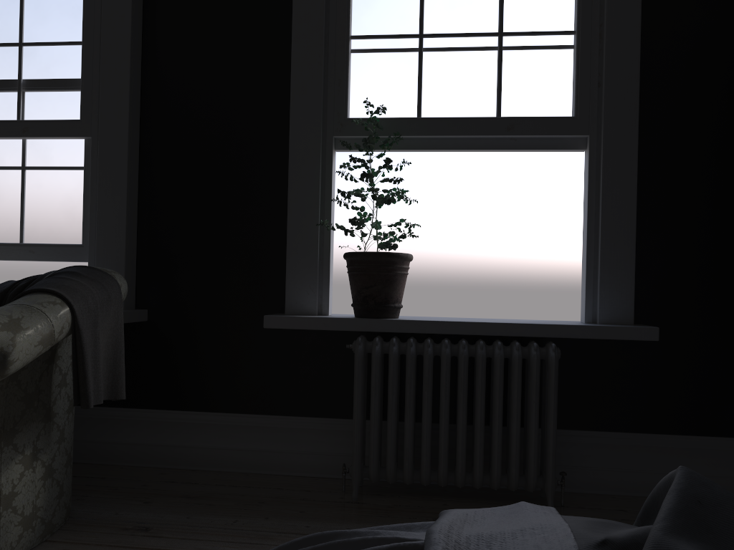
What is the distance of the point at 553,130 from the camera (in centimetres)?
336

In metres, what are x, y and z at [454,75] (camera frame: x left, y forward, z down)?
(-0.47, 3.45, -1.15)

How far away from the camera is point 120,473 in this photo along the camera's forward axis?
11.6ft

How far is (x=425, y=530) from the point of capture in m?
1.15

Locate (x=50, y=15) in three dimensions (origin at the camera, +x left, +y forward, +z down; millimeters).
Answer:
(1851, 3718, -1594)

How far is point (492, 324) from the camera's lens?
3206 millimetres

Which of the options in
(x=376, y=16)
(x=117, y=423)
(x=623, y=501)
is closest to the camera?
(x=623, y=501)

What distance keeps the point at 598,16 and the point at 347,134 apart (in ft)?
4.76

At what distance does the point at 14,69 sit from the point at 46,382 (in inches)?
86.4

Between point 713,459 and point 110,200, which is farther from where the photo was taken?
point 110,200

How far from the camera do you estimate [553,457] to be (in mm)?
3081

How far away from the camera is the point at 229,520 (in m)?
2.88

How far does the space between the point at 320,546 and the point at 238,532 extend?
1.93 metres

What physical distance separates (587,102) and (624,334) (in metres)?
1.23

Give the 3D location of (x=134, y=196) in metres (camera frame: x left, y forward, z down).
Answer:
(1.35, 3.69, -0.53)

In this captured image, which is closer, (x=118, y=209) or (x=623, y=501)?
(x=623, y=501)

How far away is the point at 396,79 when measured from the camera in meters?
3.48

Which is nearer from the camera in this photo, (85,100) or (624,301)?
(624,301)

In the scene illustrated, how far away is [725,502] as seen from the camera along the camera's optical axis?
82cm

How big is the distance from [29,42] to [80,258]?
4.27ft

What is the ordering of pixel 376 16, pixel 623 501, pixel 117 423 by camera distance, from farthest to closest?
1. pixel 117 423
2. pixel 376 16
3. pixel 623 501

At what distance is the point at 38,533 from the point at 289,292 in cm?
161

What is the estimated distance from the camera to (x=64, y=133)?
3677mm
